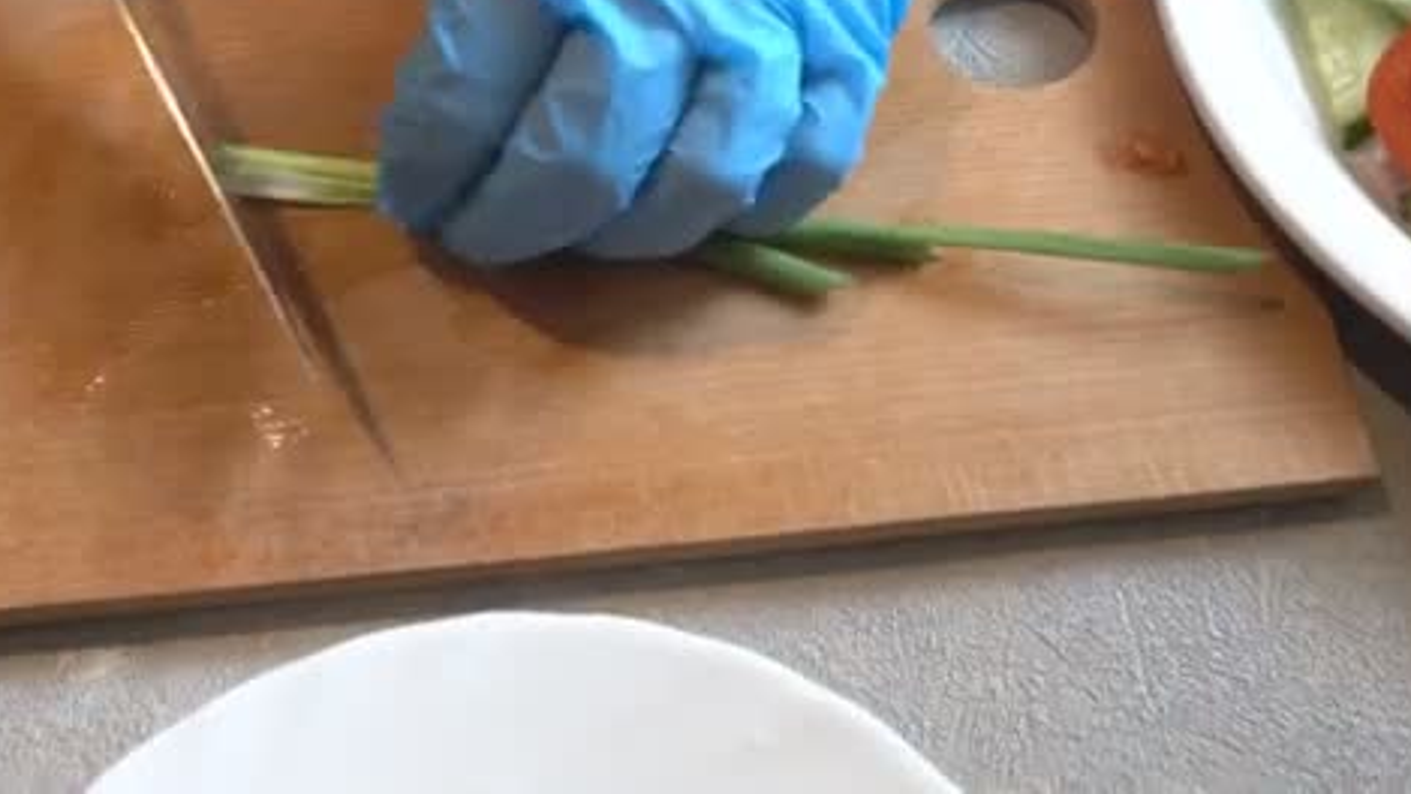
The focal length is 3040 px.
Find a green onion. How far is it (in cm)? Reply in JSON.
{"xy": [756, 254], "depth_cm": 57.7}
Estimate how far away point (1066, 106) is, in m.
0.606
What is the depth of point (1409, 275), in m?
0.561
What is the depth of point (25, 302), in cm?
58.2
